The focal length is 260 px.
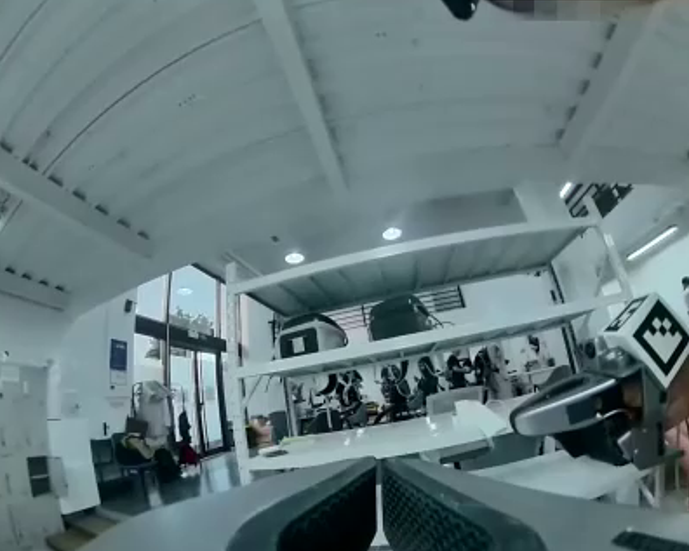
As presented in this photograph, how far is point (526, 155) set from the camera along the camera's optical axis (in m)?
1.942

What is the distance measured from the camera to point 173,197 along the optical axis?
2047 mm

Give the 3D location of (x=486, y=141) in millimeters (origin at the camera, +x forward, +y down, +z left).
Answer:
(1909, -1120, -1088)

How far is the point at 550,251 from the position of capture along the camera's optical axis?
4.586ft

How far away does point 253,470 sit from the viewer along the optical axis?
3.086 feet

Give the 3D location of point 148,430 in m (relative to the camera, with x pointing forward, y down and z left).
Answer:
(3.216, 2.237, 3.169)

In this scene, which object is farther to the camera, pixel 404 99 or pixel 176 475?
pixel 176 475

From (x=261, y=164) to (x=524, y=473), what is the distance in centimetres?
269.4

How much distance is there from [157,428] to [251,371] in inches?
153.28

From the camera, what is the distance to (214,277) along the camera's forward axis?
6.783 metres

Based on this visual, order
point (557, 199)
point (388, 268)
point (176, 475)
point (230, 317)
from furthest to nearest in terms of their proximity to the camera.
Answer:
point (176, 475) > point (557, 199) > point (388, 268) > point (230, 317)

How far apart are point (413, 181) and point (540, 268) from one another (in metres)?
1.173

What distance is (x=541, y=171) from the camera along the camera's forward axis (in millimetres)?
1907

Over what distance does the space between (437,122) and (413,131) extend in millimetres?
184

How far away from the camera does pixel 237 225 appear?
7.596ft

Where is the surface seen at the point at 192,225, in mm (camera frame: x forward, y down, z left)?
(2393, -515, 1425)

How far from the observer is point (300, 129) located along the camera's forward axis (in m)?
1.745

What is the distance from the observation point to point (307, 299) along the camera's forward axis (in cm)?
167.4

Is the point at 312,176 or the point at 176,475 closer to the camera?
the point at 312,176

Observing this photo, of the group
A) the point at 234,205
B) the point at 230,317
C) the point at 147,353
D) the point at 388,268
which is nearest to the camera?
the point at 230,317

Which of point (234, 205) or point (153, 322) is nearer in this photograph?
point (234, 205)

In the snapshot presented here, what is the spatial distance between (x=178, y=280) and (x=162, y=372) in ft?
6.784

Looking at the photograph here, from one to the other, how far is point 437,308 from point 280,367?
23.992 feet
